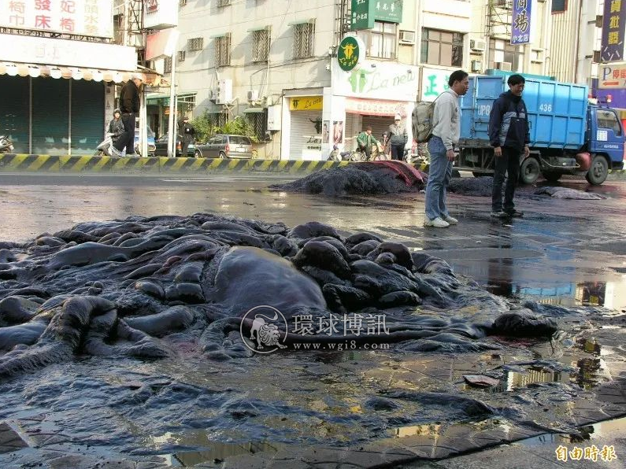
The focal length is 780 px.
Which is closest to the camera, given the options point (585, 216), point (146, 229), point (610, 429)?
point (610, 429)

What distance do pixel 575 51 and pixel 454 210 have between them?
36.3 m

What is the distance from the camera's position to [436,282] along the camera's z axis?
194 inches

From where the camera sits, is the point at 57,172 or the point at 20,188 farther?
the point at 57,172

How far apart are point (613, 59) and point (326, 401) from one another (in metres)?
39.0

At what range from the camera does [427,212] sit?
9258mm

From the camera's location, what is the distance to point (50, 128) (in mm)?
27281

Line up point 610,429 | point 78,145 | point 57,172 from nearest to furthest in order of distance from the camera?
point 610,429 < point 57,172 < point 78,145

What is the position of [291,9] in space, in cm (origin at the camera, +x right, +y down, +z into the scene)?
(-109, -1157, 4006)

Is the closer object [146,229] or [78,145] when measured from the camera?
[146,229]

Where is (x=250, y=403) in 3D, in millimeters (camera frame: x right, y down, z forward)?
(-222, 603, 2779)

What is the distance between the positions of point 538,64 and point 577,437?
44.8 meters

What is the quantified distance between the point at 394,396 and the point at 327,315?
106 cm

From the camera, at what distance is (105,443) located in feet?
7.88

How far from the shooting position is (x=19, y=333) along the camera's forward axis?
3.34 meters

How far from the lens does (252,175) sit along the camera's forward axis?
894 inches

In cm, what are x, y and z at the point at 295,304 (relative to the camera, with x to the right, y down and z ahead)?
(-9, 36, 397)

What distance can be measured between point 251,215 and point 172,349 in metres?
6.36

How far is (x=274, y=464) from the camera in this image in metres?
2.27

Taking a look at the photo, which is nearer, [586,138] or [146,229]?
[146,229]

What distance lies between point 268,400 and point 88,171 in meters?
18.2

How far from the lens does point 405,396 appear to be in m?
2.92

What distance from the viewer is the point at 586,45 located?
44656 millimetres
